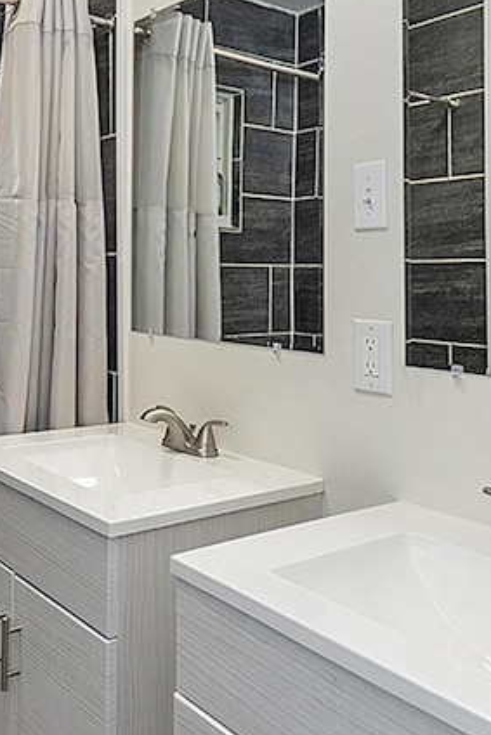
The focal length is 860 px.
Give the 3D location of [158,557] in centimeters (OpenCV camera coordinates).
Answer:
(-14, 29, 139)

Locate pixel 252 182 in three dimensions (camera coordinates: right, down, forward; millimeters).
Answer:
(14, -386, 1756)

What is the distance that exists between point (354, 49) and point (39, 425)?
1170 mm

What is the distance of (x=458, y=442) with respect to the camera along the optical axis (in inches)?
55.7

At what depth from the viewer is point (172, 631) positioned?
4.69 ft

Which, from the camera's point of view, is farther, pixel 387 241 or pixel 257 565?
pixel 387 241

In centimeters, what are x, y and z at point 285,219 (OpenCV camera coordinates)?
(8, -30, 168)

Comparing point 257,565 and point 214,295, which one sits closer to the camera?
point 257,565

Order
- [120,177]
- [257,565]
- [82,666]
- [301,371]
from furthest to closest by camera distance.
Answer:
[120,177] → [301,371] → [82,666] → [257,565]

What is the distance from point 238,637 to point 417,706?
0.27 meters

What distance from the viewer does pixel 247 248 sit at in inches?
70.5

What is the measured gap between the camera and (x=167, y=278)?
79.0 inches

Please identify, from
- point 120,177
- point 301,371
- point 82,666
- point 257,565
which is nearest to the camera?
point 257,565

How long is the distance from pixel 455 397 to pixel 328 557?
35cm

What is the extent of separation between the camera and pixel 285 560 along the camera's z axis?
47.5 inches

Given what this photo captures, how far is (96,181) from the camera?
82.6 inches

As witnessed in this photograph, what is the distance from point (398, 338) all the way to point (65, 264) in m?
0.93

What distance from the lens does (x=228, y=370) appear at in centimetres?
186

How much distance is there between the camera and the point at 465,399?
1.40m

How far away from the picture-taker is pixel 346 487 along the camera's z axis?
160cm

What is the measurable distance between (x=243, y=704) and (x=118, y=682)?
32 centimetres

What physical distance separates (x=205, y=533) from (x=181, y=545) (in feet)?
0.18

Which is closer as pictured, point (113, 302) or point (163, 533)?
point (163, 533)
